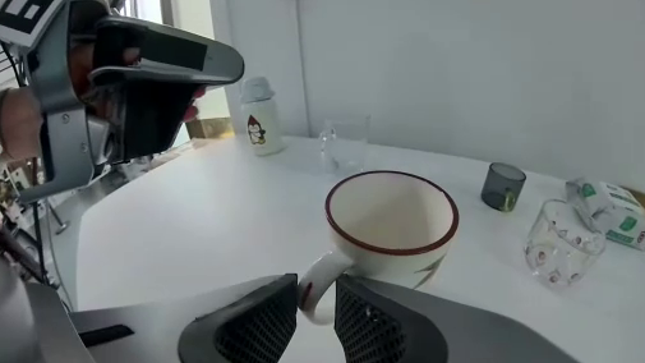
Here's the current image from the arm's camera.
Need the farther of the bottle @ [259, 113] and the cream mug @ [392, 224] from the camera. the bottle
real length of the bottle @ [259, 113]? 17.7 cm
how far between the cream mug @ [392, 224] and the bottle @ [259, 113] 38.5 cm
